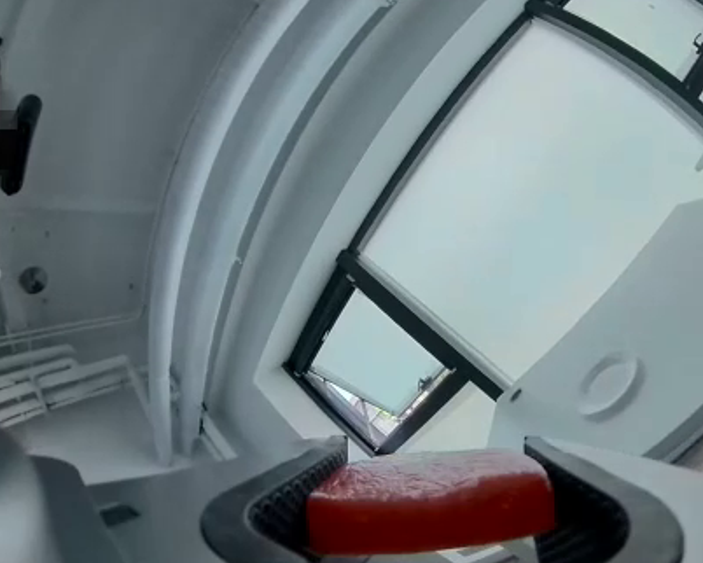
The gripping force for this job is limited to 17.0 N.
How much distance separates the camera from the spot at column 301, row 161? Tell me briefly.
119.1 centimetres, roughly.
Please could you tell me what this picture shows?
It shows a gripper holding up a red block-like object in a white room with pipes and large windows.
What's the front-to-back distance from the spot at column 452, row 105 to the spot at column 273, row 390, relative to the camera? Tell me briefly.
Estimated 55.7 centimetres.
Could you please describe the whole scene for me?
A gripper with dark, ridged jaws is holding a red, block-shaped object near the bottom of the view. Behind it is a pale room with white pipes along the wall and ceiling, seen at a tilt. Large dark-framed windows with pale blinds take up much of the right side.
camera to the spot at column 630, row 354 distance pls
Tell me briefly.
Estimated at 29.2 centimetres.
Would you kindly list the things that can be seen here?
A red block-shaped object, dark gripper jaws, white pipes, dark-framed windows with pale blinds, and a pale panel with a round raised feature.
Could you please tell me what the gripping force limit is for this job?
17.0 N
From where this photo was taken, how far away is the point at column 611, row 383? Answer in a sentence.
I'd estimate 29.8 centimetres.
